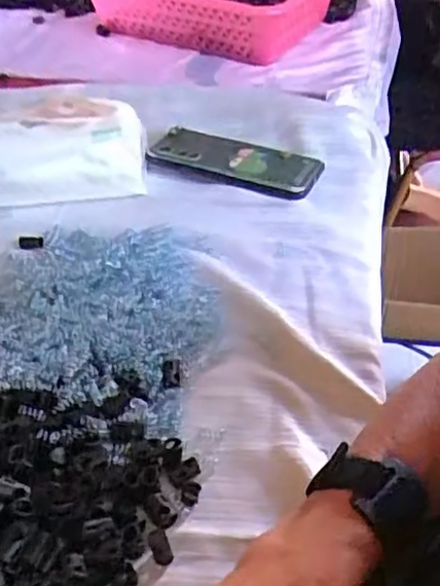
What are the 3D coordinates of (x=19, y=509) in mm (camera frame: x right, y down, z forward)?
(-109, 117, 340)

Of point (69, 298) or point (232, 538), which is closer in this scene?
point (232, 538)

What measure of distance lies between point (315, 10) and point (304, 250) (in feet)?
1.568

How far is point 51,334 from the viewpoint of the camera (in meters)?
0.429

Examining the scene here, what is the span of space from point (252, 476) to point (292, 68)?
1.842 feet

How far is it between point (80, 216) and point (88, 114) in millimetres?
101

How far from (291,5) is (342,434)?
55.1cm

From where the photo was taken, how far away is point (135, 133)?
1.921 feet

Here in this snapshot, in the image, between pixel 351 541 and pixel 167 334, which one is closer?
pixel 351 541

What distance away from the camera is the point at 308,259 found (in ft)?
1.749

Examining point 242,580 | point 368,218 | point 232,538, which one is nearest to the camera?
point 242,580

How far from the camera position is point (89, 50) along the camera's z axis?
833 millimetres

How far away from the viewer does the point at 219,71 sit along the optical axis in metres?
0.762

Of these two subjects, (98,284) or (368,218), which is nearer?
(98,284)

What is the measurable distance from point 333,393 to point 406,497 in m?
0.138

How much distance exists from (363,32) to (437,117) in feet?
0.977

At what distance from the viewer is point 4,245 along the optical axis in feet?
1.845

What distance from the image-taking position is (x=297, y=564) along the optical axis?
0.275 metres

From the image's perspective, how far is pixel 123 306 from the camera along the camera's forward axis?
0.462 metres

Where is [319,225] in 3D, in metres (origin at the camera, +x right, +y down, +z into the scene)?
(0.087, -0.058, 0.560)

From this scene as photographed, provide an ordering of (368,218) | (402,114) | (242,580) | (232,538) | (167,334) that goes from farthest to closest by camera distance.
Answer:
(402,114) → (368,218) → (167,334) → (232,538) → (242,580)

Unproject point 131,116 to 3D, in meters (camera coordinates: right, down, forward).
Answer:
(-0.078, -0.154, 0.585)

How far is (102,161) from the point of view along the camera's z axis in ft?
1.894
